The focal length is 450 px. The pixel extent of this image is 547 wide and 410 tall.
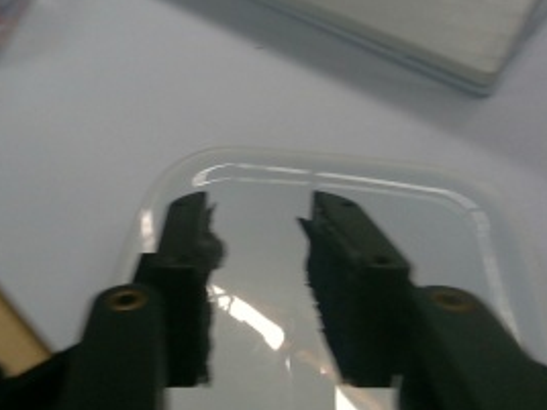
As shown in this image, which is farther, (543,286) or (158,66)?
(158,66)

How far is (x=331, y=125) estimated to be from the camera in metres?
0.266

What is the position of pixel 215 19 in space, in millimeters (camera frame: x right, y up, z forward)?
(-43, 138, 325)

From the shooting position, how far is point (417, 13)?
303 mm

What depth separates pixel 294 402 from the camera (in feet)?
0.591

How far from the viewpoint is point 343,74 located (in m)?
0.291

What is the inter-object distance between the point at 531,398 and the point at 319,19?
0.980 feet

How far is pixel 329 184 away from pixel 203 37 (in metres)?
0.152

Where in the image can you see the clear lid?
(362, 192)

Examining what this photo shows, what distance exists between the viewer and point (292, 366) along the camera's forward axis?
18.8cm

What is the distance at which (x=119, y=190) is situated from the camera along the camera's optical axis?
0.775 ft

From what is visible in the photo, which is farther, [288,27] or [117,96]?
[288,27]

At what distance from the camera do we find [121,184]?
0.239m

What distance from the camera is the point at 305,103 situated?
0.276 meters

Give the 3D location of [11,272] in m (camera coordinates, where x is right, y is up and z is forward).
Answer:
(-0.130, -0.034, 0.206)

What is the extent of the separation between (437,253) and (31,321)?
193 mm

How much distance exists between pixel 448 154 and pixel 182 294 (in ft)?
0.700

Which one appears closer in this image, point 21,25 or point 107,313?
point 107,313
